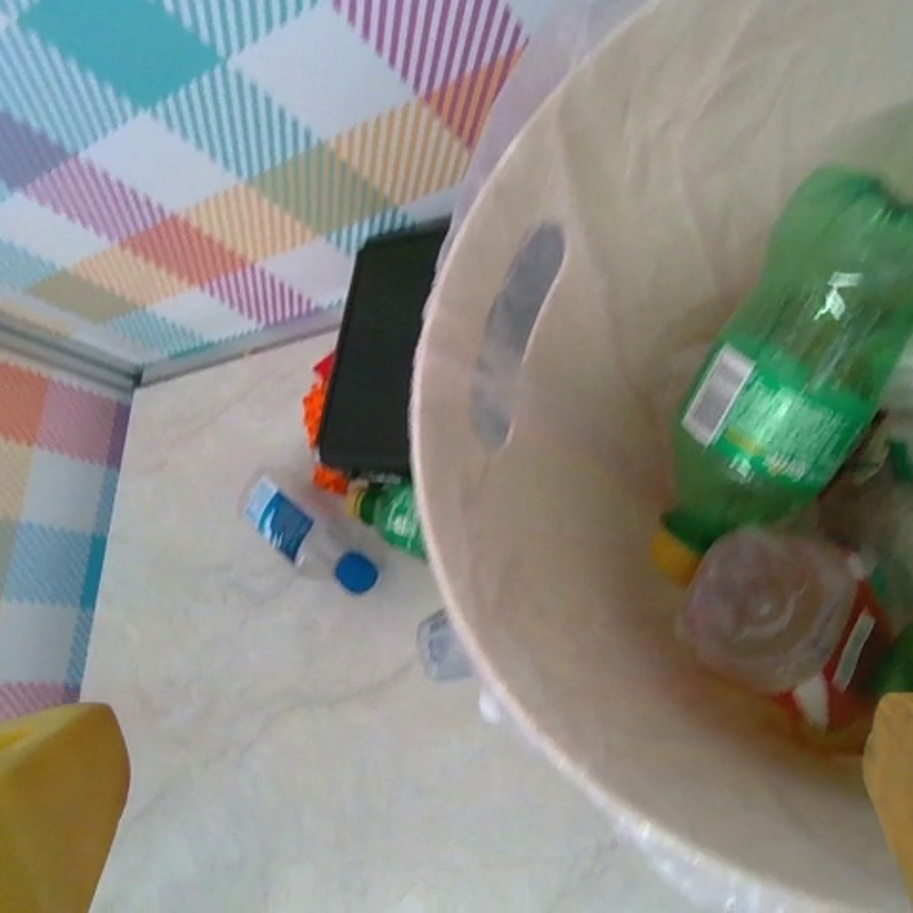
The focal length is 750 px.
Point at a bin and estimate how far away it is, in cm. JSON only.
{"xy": [611, 238], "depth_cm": 30.0}
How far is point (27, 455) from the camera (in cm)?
85.4
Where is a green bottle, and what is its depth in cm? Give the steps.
Location: (864, 265)
Edges: (721, 533), (897, 197)
Apparent span = √((897 - 721)² + (533 - 197)²) = 379 px
True span ≈ 12.6 cm
Depth = focal length · true span / apparent span = 750 · 12.6 / 379 = 24.9 cm
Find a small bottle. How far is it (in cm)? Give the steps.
Location: (290, 522)
Edges: (289, 560), (325, 519)
Apparent span = √((325 - 289)² + (560 - 519)²) = 55 px
True span ≈ 4.5 cm
Depth = focal length · true span / apparent span = 750 · 4.5 / 55 = 61.4 cm
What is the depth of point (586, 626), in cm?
26.8
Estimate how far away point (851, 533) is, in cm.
31.4
